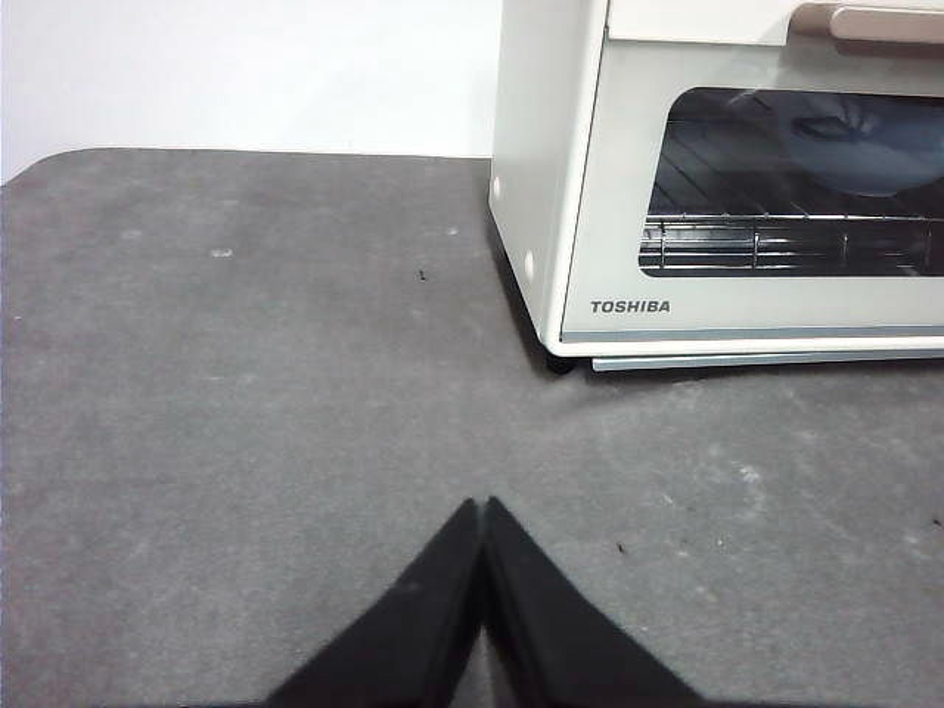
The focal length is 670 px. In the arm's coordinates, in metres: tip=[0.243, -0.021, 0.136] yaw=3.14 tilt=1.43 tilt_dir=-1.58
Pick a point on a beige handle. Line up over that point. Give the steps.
Beige handle: at (857, 28)
Spot straight below the gripper: below the image
Error right in the image ≈ 0.134 m
Error up in the image ≈ 0.176 m
Image right, in the arm's axes = (cos(yaw), sin(yaw)) = (cos(3.14), sin(3.14)) = (-1.000, 0.002)
Image up, in the arm's axes = (-sin(yaw), cos(yaw)) = (-0.002, -1.000)
Move = error right · image right + error up · image up = 0.134 · (-1.000, 0.002) + 0.176 · (-0.002, -1.000) = (-0.134, -0.176) m
Goal = tip + move = (0.243, -0.021) + (-0.134, -0.176) = (0.109, -0.197) m
Length of the move = √((-0.134)² + (-0.176)²) = 0.221 m
Lined up before moving (within 0.02 m)? 0.221 ≥ 0.02, so no
